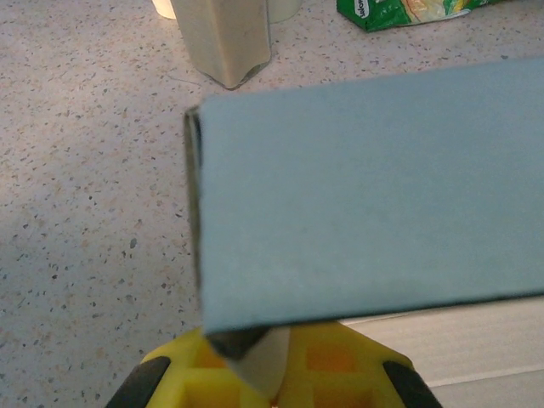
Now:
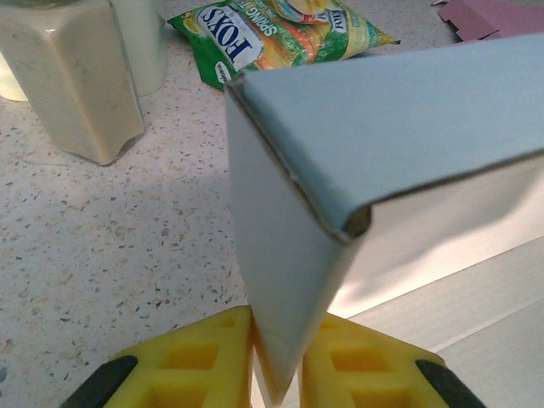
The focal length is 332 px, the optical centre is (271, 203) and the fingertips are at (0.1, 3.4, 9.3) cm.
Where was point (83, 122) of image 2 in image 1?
[217, 46]
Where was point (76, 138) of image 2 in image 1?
[210, 59]
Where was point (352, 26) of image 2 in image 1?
out of view
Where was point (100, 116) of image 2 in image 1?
[232, 41]
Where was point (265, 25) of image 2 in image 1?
out of view
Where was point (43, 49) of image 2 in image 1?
out of view
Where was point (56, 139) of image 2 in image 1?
[194, 59]
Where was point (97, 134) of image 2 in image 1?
[227, 58]
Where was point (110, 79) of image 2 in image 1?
[246, 5]
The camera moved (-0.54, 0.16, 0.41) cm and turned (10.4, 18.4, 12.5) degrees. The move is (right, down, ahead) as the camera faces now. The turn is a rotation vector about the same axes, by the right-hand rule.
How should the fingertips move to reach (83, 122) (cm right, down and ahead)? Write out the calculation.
In image 1: (217, 46)
Lens distortion: small
With the camera's turn undone = (217, 46) rotated by (-10.4, -18.4, -12.5) degrees = (76, 128)
Parallax in x = 76 - 83 = -7 px, too small to triangulate
Estimated depth: about 17.2 cm
Right of the camera: about -9.9 cm
Down from the camera: about -4.2 cm
From the fingertips = (right, down, depth) - fingertips = (-9.9, -4.2, 17.2) - (0.1, 3.4, 9.3) = (-10.0, -7.6, 7.9) cm
Between the fingers? no
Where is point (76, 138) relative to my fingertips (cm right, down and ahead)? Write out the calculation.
In image 1: (210, 59)
Lens distortion: small
With the camera's turn undone = (210, 59) rotated by (-10.4, -18.4, -12.5) degrees = (70, 142)
Parallax in x = 70 - 76 = -6 px, too small to triangulate
Estimated depth: about 18.2 cm
Right of the camera = (x - centre x) * depth / focal length = (76 - 271) * 18.2 / 332 = -10.7 cm
Down from the camera = (y - centre y) * depth / focal length = (138 - 203) * 18.2 / 332 = -3.6 cm
From the fingertips = (right, down, depth) - fingertips = (-10.7, -3.6, 18.2) - (0.1, 3.4, 9.3) = (-10.8, -7.0, 8.9) cm
Between the fingers? no
